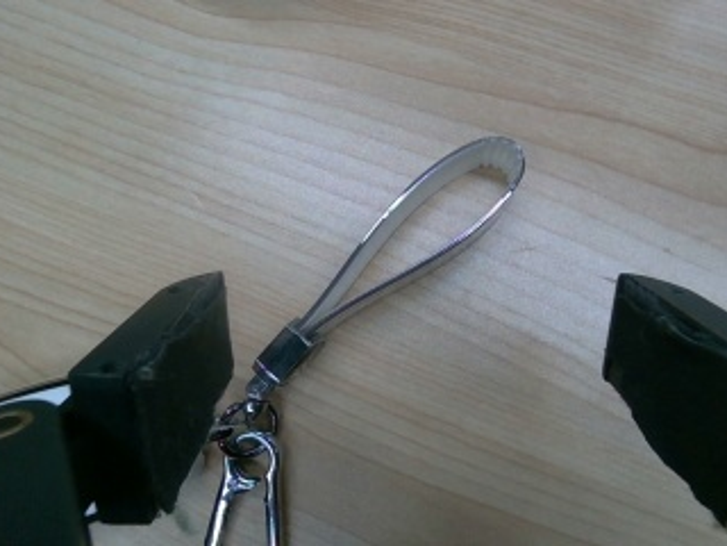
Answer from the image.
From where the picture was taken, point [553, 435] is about 12.9 centimeters away.
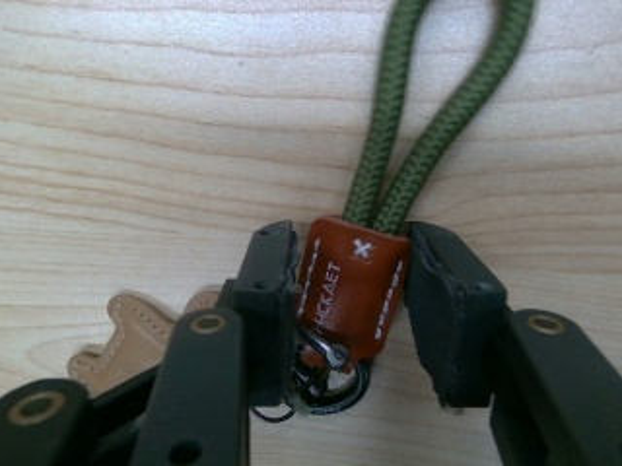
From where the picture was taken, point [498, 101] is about 9.7 centimeters away.
